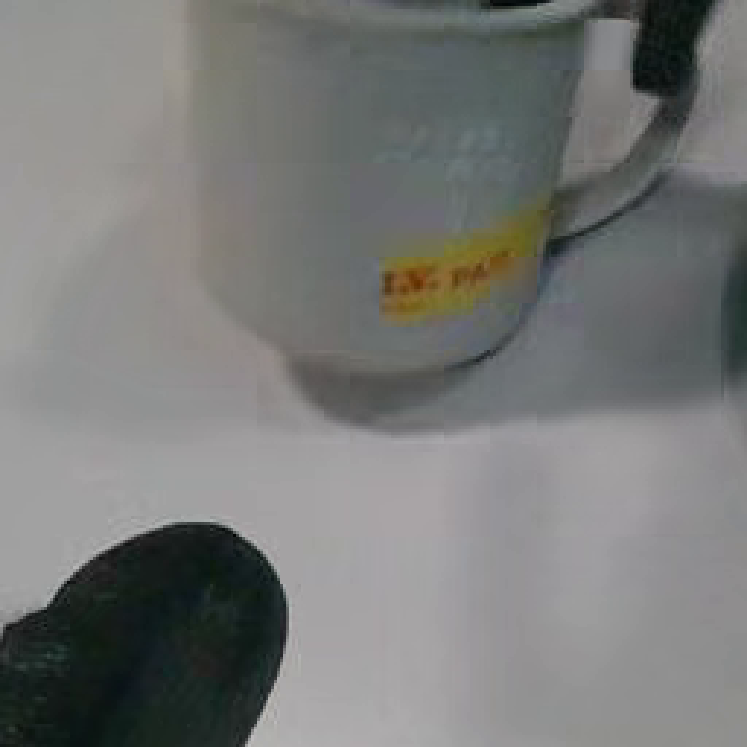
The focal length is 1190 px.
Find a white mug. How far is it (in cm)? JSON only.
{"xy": [377, 112], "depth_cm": 21.2}
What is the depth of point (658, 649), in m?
0.217
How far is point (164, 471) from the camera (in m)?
0.264
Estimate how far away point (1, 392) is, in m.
0.288
